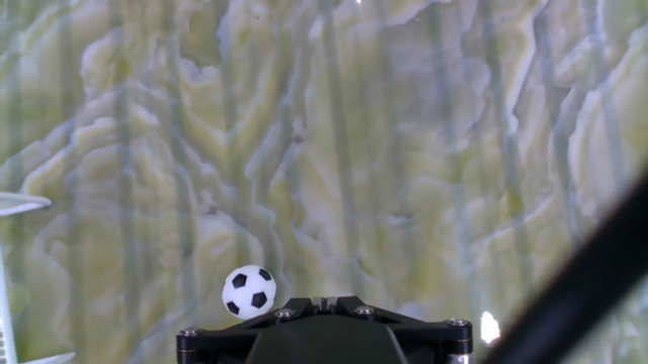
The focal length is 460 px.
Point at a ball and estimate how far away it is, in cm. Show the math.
Location: (250, 286)
Edge pixels: (222, 300), (274, 283)
Span in the image = sqrt((274 - 222)^2 + (300 - 283)^2) = 55 px
Real span: about 3.5 cm
Distance from the camera = focal length * real span / span in the image = 460 * 3.5 / 55 = 29.3 cm
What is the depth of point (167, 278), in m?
0.33
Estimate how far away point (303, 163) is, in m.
0.34
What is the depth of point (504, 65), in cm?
34.5
